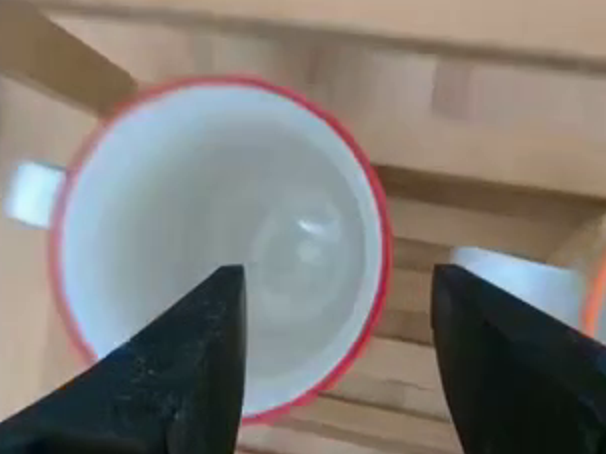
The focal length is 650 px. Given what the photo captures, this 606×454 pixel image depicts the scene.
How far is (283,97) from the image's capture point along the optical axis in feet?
0.492

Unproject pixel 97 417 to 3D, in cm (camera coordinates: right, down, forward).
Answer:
(-1.9, 1.7, 6.0)

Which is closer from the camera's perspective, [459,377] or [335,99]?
[459,377]

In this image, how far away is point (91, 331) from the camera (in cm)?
15.7

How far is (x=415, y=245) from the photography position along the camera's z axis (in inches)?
9.97

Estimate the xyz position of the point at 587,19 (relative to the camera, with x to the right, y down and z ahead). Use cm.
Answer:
(3.9, -2.8, 8.7)

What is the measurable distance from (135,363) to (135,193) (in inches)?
4.02

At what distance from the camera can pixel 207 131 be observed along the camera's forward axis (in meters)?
0.166

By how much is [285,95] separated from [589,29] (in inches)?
2.99

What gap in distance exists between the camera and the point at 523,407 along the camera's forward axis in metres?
0.078

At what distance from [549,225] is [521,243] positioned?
0.012m

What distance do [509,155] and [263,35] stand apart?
14.6cm

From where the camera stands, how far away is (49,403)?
63 mm

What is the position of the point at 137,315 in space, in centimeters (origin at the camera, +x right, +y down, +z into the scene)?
(-4.3, 2.3, 17.0)

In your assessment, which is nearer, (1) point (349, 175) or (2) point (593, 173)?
(1) point (349, 175)

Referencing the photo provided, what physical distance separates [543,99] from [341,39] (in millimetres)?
176

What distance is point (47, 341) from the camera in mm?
273

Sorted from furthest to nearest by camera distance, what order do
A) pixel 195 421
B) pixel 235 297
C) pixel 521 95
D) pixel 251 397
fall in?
pixel 521 95
pixel 251 397
pixel 235 297
pixel 195 421

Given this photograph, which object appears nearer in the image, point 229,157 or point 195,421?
point 195,421

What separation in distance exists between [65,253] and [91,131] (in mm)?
129

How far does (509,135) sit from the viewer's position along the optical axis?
0.739ft

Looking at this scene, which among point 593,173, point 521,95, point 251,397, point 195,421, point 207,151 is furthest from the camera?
point 521,95

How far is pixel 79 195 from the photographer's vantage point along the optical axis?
156 mm
